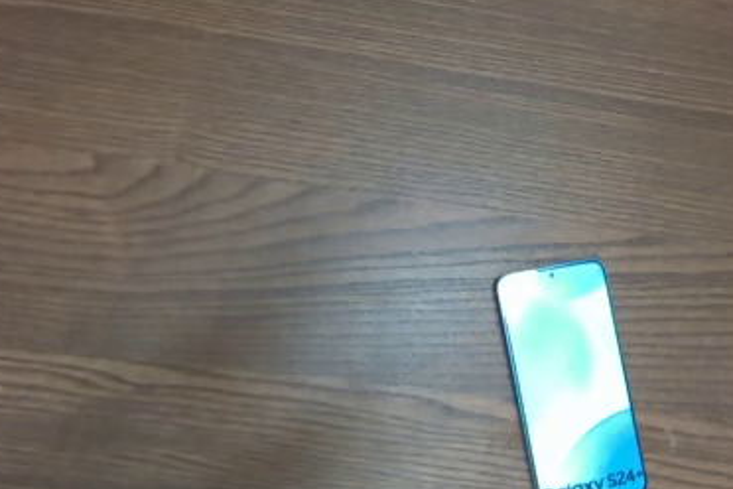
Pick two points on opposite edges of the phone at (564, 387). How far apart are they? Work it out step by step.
Actual span ~ 7.4 cm
Opposite edges: (516, 397), (624, 376)
Apparent span = sqrt((624 - 516)**2 + (397 - 376)**2) = 110 px
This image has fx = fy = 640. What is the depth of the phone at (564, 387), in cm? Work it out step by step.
Distance = focal length * actual span / apparent span = 640 * 7.4 / 110 = 43.1 cm
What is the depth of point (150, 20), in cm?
39.6
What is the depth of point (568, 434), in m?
0.413
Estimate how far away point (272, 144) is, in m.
0.403
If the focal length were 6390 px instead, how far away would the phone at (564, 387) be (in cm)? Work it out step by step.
Distance = focal length * actual span / apparent span = 6390 * 7.4 / 110 = 429.9 cm
